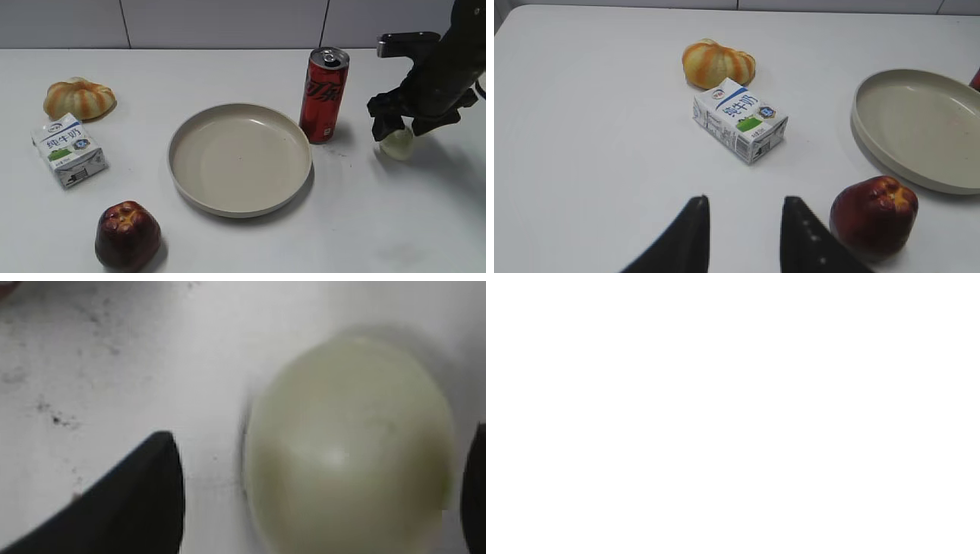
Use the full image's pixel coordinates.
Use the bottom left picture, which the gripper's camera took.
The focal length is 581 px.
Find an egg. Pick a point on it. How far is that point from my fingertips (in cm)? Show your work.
Where the fingertips would meet: at (325, 477), depth ≈ 12.1 cm
Egg: at (349, 460), depth ≈ 11.8 cm
Ahead = object depth − fingertip depth = 11.8 − 12.1 = -0.3 cm
Right of the fingertips ≈ 0.5 cm
Down from the fingertips ≈ -0.4 cm
Distance = √(ahead² + right² + down²) = √((-0.3)² + 0.5² + (-0.4)²) = 0.7 cm
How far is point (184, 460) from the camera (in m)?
0.166
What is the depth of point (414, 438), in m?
0.126
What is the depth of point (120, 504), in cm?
8.8
